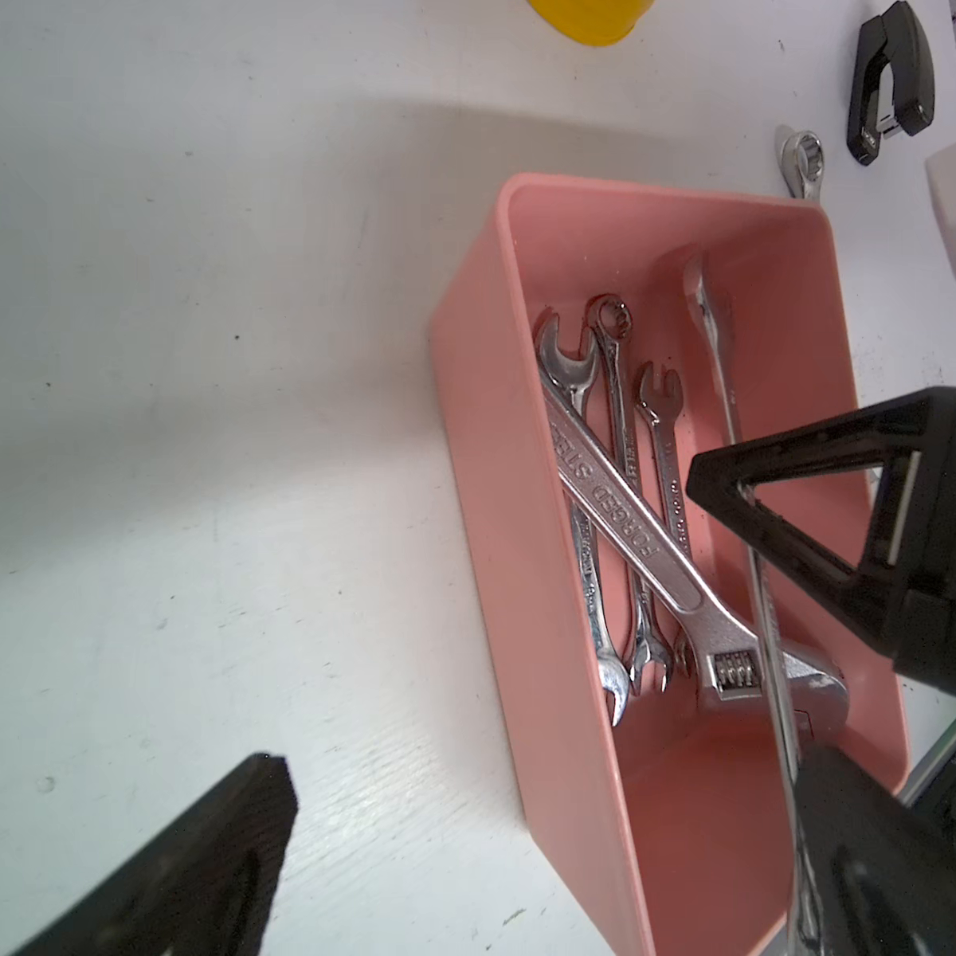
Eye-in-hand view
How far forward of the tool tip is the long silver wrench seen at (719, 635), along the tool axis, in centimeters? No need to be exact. 12 cm
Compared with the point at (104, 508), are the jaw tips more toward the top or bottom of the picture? Bottom
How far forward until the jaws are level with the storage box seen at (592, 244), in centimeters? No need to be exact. 15 cm
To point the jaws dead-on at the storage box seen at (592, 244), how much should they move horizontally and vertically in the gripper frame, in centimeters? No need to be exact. Right 2 cm; up 7 cm
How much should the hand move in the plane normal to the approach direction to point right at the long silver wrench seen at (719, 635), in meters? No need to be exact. Right 0.08 m; down 0.08 m
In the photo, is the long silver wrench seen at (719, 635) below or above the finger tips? Above
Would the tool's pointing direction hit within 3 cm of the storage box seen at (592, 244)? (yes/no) No
